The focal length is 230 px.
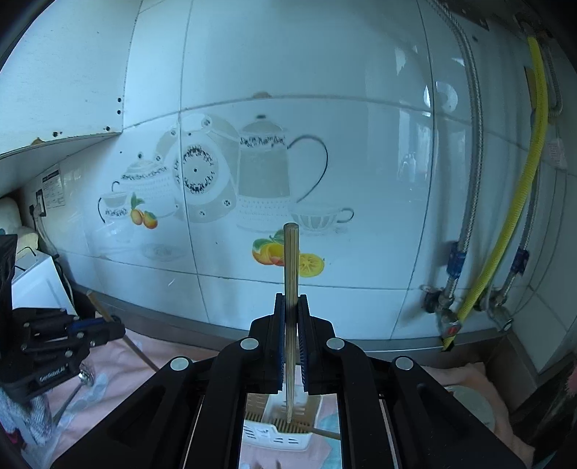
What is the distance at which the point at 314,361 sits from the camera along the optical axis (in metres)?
0.070

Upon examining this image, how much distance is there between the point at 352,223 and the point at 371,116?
0.445 feet

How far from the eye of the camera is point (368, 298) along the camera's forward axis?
0.311 metres

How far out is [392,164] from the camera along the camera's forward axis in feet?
0.786

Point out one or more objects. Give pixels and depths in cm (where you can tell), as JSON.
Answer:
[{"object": "holder", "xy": [278, 423]}, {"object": "chopstick", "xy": [290, 274], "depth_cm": 10.8}, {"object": "yellow hose", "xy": [516, 206]}]

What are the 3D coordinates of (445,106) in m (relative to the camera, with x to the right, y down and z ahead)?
(0.197, -0.165, 0.197)

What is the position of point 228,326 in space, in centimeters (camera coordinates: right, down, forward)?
(-10.8, 16.5, 37.3)

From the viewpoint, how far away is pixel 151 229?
0.321 meters

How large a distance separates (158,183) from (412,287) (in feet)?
1.351

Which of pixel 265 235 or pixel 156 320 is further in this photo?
pixel 156 320

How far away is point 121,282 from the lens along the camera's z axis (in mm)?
387

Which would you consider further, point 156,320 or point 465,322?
point 156,320

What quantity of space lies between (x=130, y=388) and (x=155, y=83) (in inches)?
22.05

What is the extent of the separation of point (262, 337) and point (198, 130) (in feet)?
0.889

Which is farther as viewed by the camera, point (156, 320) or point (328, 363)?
point (156, 320)

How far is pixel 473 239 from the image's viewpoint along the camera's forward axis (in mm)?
250

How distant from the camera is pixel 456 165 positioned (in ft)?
0.728

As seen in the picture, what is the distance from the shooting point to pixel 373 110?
22.0cm
